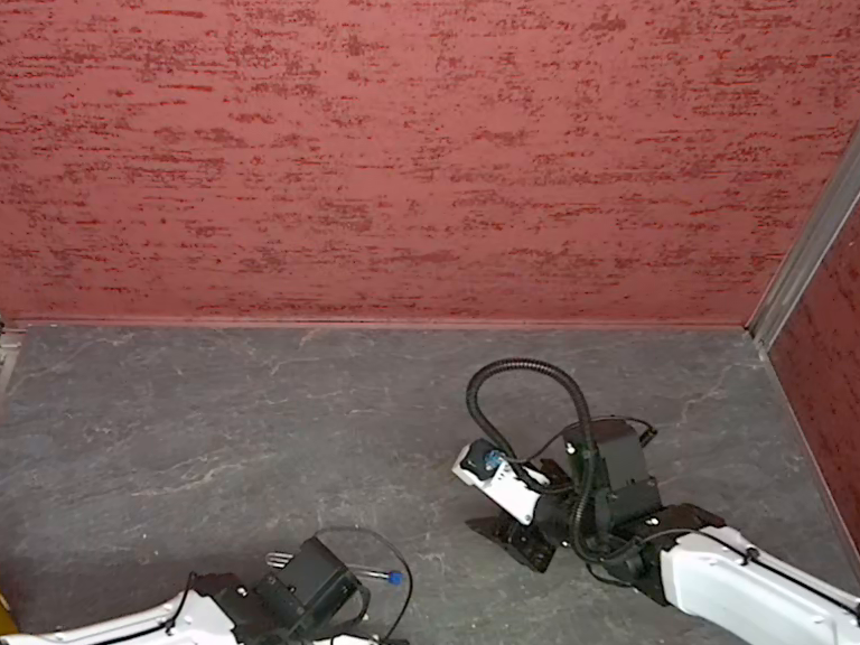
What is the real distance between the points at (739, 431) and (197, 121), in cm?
82.6
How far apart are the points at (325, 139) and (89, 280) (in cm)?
42.3
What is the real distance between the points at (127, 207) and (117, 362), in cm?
23.0
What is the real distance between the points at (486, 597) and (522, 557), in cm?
17.5
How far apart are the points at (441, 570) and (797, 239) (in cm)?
68.9
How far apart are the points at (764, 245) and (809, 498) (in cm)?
36.3
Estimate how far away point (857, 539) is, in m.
1.06
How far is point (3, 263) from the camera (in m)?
1.18
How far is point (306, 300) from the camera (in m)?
1.23
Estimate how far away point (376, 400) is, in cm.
114.9
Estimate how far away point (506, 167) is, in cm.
103.7
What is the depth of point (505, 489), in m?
0.79
